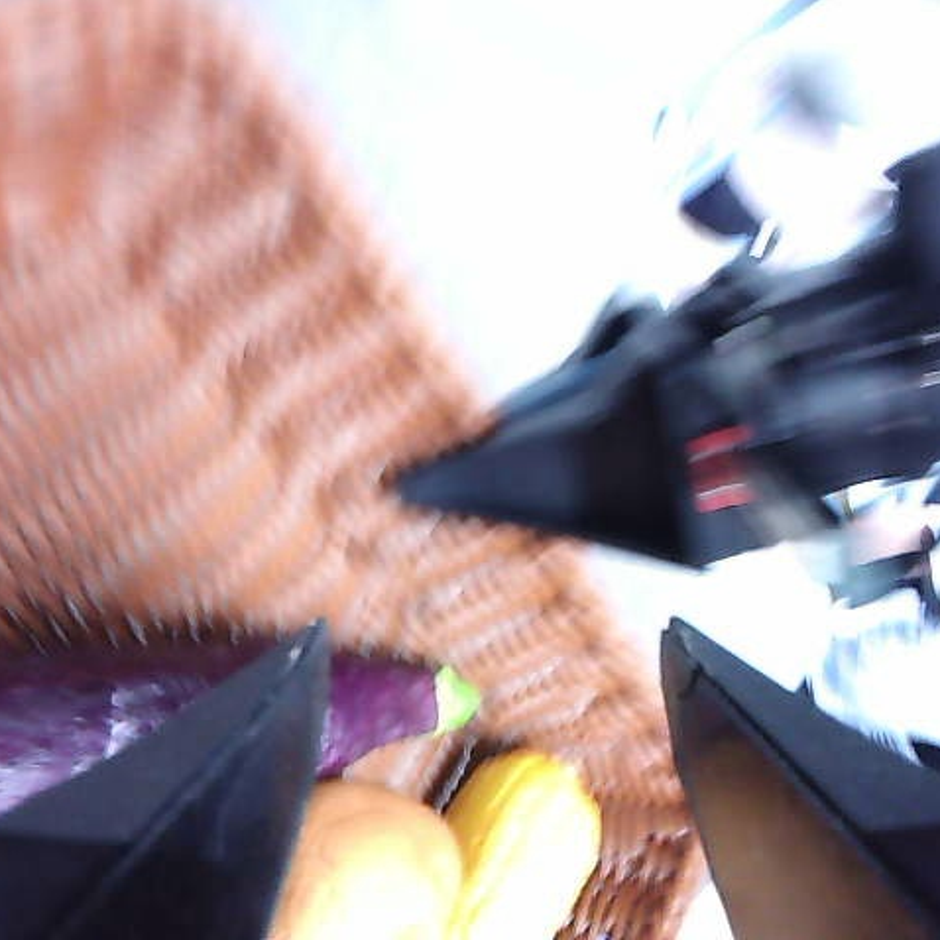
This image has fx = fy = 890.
Estimate the left/right move needed to align the gripper with the wicker basket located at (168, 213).
A. right by 0.086 meters B. left by 0.086 meters

B.

How far is the wicker basket beyond where the jaws currently end, along the gripper axis?
A. 0.130 meters B. 0.184 meters

A.

How much do I need to move up or down, in my own frame, to center the gripper on the wicker basket?
A. down by 0.052 meters B. up by 0.052 meters

B.

